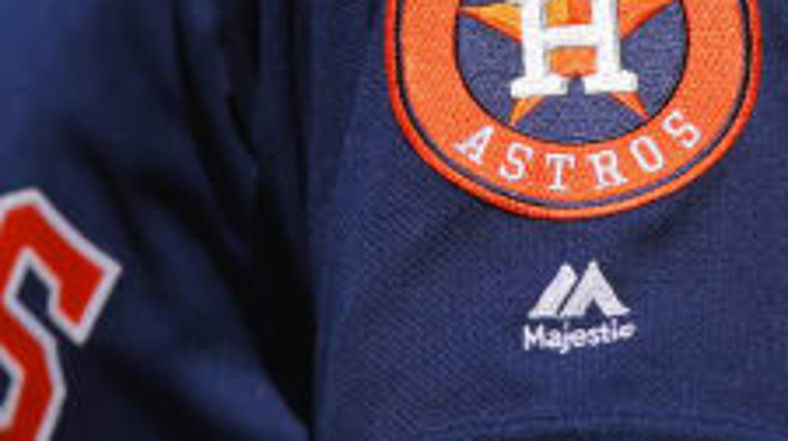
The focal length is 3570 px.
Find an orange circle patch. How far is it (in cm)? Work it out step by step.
Pixel: (572, 36)
Endpoints: (386, 26), (758, 47)
Apparent span = √((758 - 386)² + (47 - 26)²) = 373 px
True span ≈ 9.3 cm
Distance = focal length · true span / apparent span = 3570 · 9.3 / 373 = 89.0 cm
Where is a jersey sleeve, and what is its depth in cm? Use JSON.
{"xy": [586, 85], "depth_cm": 89.3}
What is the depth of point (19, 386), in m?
1.080
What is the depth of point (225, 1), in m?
1.011
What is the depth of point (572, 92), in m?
0.893
